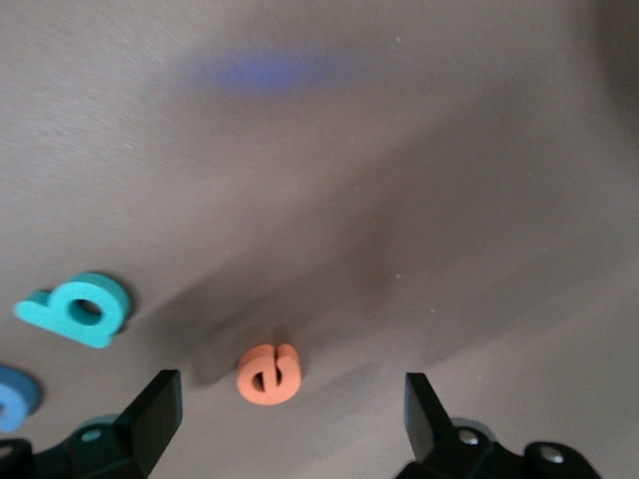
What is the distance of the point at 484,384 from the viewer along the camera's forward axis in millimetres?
180

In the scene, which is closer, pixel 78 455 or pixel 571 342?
pixel 78 455

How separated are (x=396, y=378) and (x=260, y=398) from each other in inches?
2.39

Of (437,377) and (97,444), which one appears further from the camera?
(437,377)

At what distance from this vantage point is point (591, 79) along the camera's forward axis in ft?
0.436

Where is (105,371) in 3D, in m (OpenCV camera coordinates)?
(-0.087, 0.052, 0.153)

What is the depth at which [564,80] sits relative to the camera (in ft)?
0.433

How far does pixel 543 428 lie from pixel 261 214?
18.2cm

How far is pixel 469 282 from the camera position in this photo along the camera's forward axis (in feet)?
0.519

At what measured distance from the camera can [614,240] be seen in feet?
0.521

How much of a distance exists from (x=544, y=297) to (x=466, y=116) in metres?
0.088

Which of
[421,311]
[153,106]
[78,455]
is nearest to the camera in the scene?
[78,455]

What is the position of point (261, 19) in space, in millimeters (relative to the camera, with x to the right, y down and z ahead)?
(-18, -66, 115)

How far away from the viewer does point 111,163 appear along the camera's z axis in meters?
0.125

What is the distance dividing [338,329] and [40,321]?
10.9 cm

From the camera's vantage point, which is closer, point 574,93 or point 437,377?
point 574,93

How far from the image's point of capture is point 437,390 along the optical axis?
17.8 cm

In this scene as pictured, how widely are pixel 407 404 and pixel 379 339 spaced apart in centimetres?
3.0

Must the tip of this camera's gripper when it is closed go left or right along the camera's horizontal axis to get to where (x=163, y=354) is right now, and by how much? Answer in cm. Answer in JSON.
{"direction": "left", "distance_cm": 5.2}

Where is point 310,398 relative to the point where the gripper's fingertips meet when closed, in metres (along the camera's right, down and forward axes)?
(0.006, 0.010, 0.007)

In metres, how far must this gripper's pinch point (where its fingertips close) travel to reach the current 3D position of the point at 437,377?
0.065

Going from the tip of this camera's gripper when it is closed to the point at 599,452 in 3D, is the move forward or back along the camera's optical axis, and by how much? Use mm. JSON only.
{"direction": "forward", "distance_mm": 45}

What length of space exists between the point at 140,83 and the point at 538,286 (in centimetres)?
16.9

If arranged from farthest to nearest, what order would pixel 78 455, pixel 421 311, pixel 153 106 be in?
pixel 421 311
pixel 153 106
pixel 78 455

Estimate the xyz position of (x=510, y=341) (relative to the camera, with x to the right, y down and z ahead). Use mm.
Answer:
(85, 45, 172)

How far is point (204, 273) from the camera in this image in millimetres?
143

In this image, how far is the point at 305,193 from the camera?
136mm
